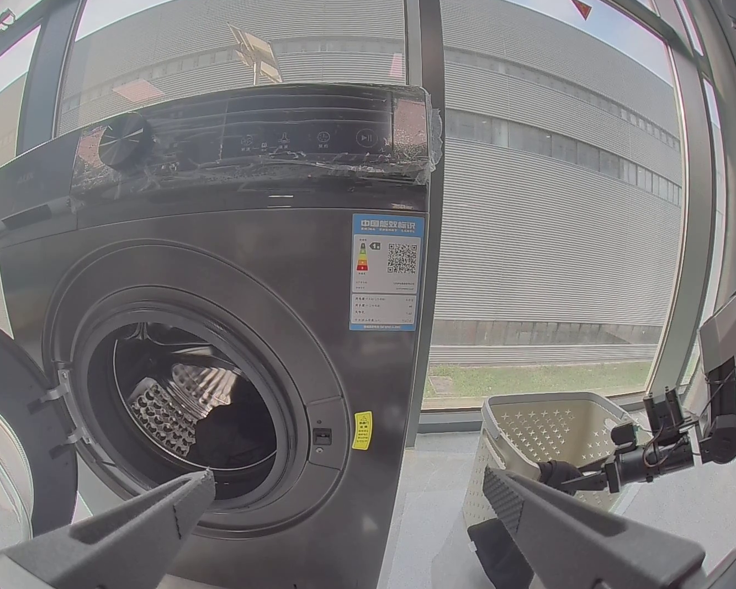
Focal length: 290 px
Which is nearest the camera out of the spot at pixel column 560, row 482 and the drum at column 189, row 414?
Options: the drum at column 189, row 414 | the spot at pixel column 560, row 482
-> the spot at pixel column 560, row 482
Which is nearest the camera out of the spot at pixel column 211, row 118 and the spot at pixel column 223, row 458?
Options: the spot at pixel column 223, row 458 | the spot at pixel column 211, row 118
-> the spot at pixel column 211, row 118
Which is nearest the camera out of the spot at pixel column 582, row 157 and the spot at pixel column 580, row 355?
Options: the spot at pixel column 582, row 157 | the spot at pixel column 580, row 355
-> the spot at pixel column 582, row 157
